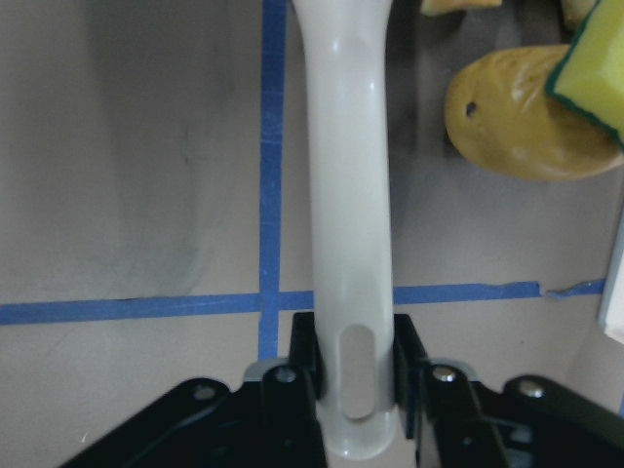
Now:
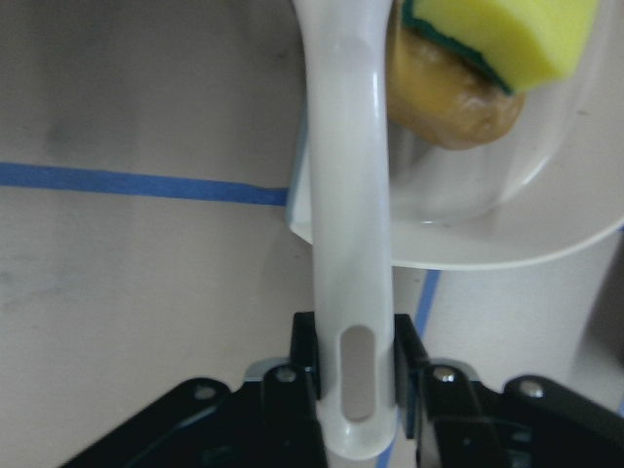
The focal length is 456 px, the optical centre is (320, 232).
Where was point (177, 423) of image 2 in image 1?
on the gripper
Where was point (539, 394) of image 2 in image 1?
on the gripper
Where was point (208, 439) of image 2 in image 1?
on the gripper
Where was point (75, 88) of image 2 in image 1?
hidden
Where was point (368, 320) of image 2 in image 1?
moved
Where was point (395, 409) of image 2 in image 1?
moved
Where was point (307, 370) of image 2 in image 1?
on the gripper
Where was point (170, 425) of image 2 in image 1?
on the gripper
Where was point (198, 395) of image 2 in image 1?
on the gripper
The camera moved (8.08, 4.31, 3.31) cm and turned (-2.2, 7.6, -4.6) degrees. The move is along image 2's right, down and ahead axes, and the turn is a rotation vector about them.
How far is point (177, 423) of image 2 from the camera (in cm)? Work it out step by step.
Same point in image 1: it moves with the camera, so can't triangulate
Depth by eye: about 9.6 cm
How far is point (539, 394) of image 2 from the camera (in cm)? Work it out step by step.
Same point in image 1: it moves with the camera, so can't triangulate
Depth by eye: about 10.3 cm
